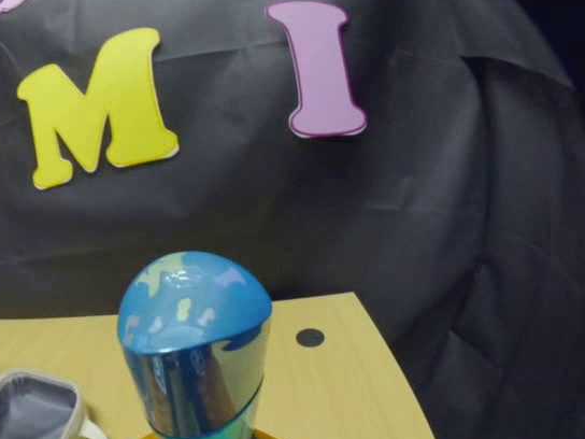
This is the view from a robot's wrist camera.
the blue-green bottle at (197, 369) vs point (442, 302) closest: The blue-green bottle at (197, 369).
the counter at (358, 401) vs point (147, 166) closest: The counter at (358, 401).
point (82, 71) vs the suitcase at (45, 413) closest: The suitcase at (45, 413).
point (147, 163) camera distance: 66.6 cm.
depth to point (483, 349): 83.1 cm.
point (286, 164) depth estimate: 70.2 cm.
